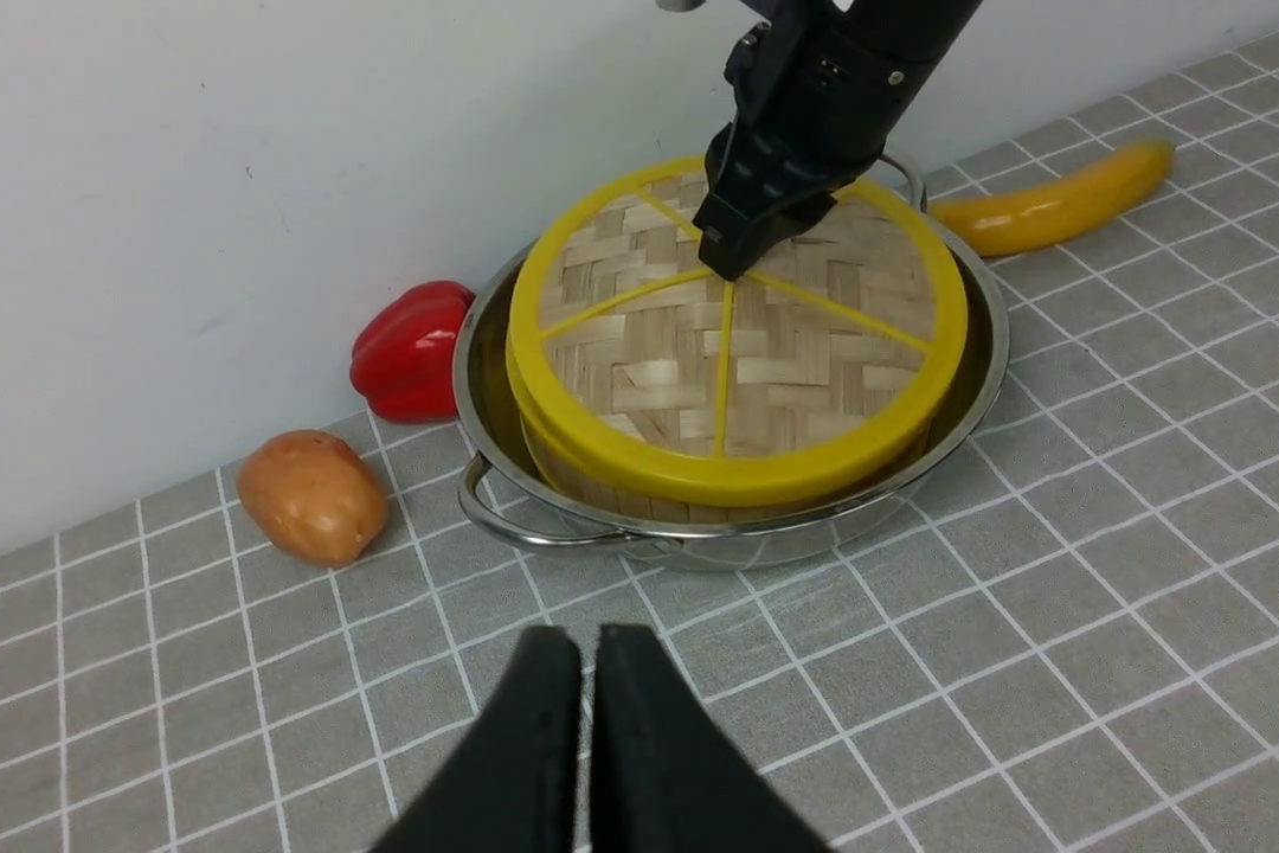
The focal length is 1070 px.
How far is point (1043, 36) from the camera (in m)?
0.695
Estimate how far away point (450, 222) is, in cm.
59.6
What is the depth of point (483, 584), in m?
0.538
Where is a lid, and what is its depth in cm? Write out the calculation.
Position in the image: (754, 416)
Endpoints: (511, 306), (958, 363)
Apparent size = √((958 − 511)² + (363 − 306)²) = 451 px
True size ≈ 21.4 cm
Depth = focal length × true size ÷ apparent size = 1070 × 21.4 ÷ 451 = 50.8 cm
